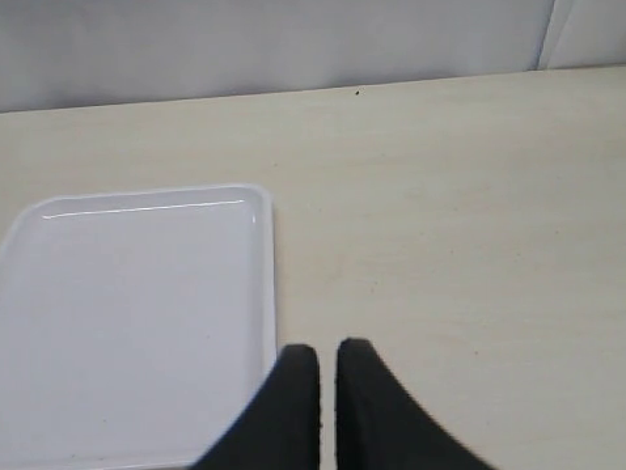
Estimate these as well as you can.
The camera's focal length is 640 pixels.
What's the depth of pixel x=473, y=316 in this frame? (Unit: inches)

Estimated at 16.1 inches.

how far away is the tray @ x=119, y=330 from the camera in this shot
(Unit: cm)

Looks like 40.9 centimetres.

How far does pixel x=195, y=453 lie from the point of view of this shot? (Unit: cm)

It's 32.8 centimetres away.

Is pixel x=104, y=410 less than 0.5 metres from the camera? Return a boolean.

true

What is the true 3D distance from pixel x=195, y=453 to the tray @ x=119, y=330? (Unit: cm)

Estimated: 11.4 centimetres.

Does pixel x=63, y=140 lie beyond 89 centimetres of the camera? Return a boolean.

false

